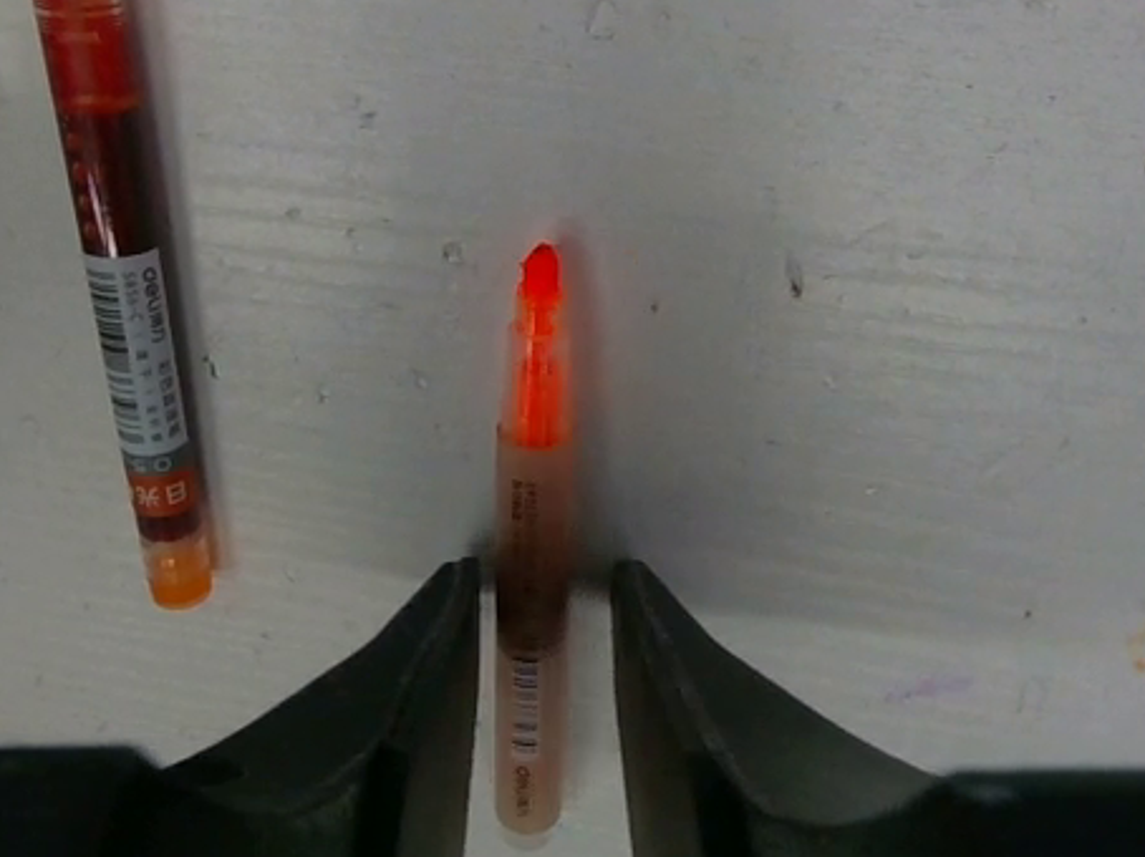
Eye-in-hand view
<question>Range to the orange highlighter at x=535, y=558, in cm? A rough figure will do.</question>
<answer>14 centimeters.</answer>
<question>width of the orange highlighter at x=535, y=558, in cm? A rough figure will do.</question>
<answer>1 centimeter.</answer>
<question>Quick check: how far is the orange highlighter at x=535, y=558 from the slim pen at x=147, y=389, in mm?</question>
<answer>58 millimeters.</answer>
